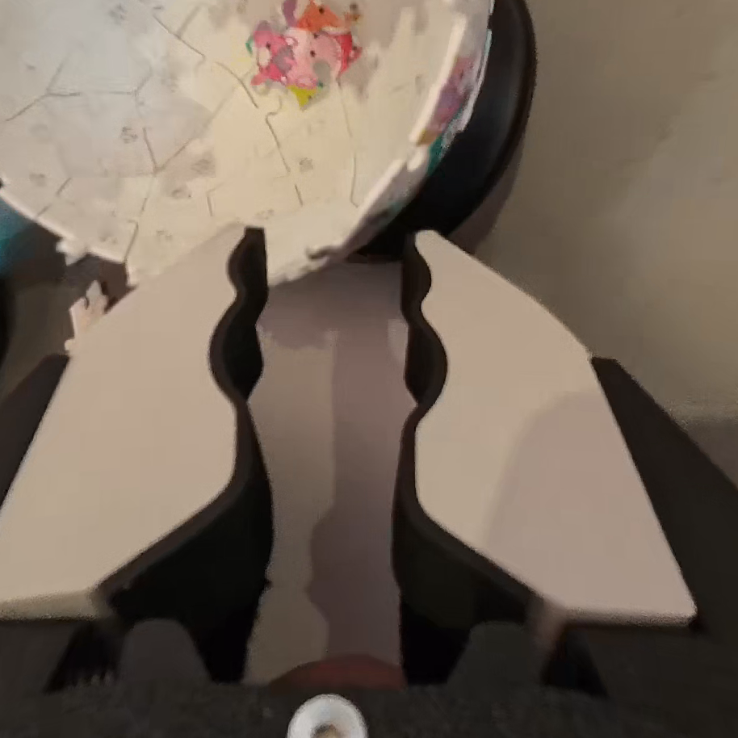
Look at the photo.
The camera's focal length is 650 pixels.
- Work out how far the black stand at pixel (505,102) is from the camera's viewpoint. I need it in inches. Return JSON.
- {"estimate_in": 6}
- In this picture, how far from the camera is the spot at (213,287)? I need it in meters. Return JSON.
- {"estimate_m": 0.10}
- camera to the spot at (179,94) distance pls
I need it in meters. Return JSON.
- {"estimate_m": 0.18}
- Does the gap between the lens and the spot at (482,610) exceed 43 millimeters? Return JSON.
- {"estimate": true}
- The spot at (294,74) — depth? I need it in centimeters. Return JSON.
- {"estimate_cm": 17}
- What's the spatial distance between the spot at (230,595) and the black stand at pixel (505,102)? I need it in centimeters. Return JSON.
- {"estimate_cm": 13}
